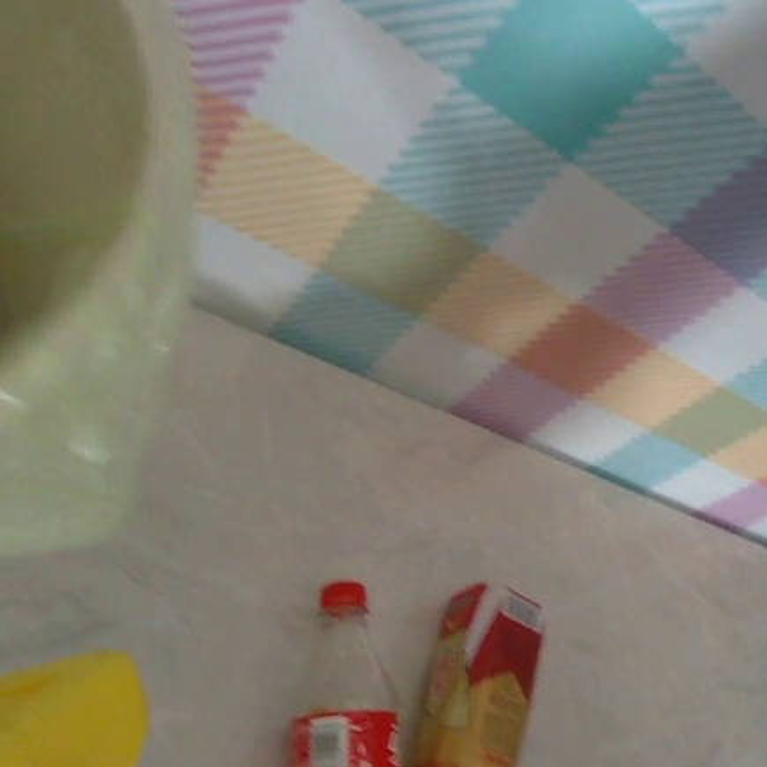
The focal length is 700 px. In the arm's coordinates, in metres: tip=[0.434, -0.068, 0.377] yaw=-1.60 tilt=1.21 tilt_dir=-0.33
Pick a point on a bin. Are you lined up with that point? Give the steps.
Bin: pixel (97, 300)
Going straight down, the gripper lands: below the picture
Gap right in the picture ≈ -0.062 m
Gap up in the picture ≈ 0.081 m
Picture right, in the arm's axes = (cos(yaw), sin(yaw)) = (cos(-1.60), sin(-1.60)) = (-0.029, -1.000)
Picture up, in the arm's axes = (-sin(yaw), cos(yaw)) = (1.000, -0.029)
Move = gap right × picture right + gap up × picture up = -0.062 × (-0.029, -1.000) + 0.081 × (1.000, -0.029) = (0.083, 0.060) m
Goal = tip + move = (0.434, -0.068) + (0.083, 0.060) = (0.517, -0.008) m
Distance to move = √(0.083² + 0.060²) = 0.102 m
Lined up (within 0.02 m)? 0.102 ≥ 0.02, so no
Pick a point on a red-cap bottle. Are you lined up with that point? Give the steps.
Red-cap bottle: pixel (346, 723)
Going straight down, the gripper lands: below the picture
Gap right in the picture ≈ 0.128 m
Gap up in the picture ≈ 0.073 m
Picture right, in the arm's axes = (cos(yaw), sin(yaw)) = (cos(-1.60), sin(-1.60)) = (-0.029, -1.000)
Picture up, in the arm's axes = (-sin(yaw), cos(yaw)) = (1.000, -0.029)
Move = gap right × picture right + gap up × picture up = 0.128 × (-0.029, -1.000) + 0.073 × (1.000, -0.029) = (0.069, -0.130) m
Goal = tip + move = (0.434, -0.068) + (0.069, -0.130) = (0.503, -0.198) m
Distance to move = √(0.069² + (-0.130)²) = 0.147 m
Lined up (within 0.02 m)? 0.147 ≥ 0.02, so no
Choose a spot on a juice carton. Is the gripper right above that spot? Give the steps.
Juice carton: pixel (480, 706)
Going straight down, the gripper lands: below the picture
Gap right in the picture ≈ 0.217 m
Gap up in the picture ≈ 0.096 m
Picture right, in the arm's axes = (cos(yaw), sin(yaw)) = (cos(-1.60), sin(-1.60)) = (-0.029, -1.000)
Picture up, in the arm's axes = (-sin(yaw), cos(yaw)) = (1.000, -0.029)
Move = gap right × picture right + gap up × picture up = 0.217 × (-0.029, -1.000) + 0.096 × (1.000, -0.029) = (0.090, -0.220) m
Goal = tip + move = (0.434, -0.068) + (0.090, -0.220) = (0.524, -0.288) m
Distance to move = √(0.090² + (-0.220)²) = 0.238 m
Lined up (within 0.02 m)? 0.238 ≥ 0.02, so no
